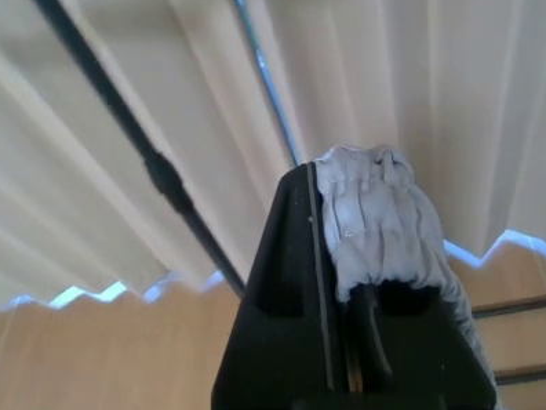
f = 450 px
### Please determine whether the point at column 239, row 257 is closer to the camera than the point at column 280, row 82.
No.

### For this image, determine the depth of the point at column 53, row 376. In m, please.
Approximately 1.410 meters.

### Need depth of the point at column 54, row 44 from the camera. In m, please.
Approximately 0.723 meters.

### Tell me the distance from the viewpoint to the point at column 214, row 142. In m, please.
Approximately 0.925 meters.

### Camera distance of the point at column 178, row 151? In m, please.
Approximately 0.892 meters.

